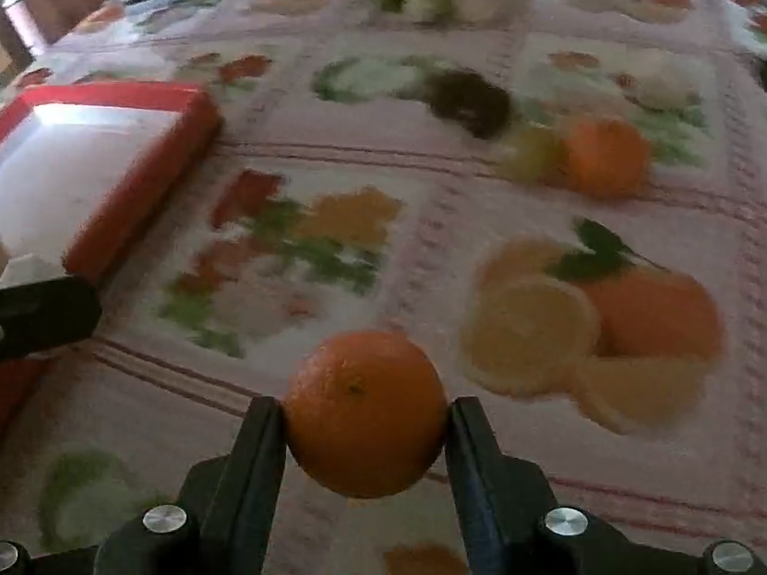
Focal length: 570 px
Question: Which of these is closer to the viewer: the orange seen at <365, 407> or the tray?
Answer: the orange

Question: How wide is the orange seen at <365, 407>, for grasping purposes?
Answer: 32 millimeters

